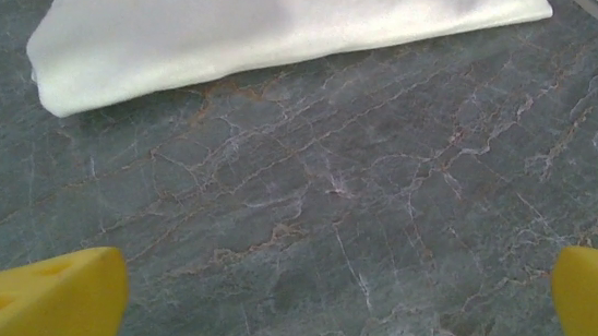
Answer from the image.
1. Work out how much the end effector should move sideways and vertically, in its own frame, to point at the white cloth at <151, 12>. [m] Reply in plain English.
Shift 0.088 m left and 0.025 m up.
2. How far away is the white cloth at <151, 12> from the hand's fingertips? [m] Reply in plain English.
I'd put it at 0.158 m.
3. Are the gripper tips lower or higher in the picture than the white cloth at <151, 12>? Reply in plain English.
In the picture, the gripper tips appear lower than the white cloth at <151, 12>.
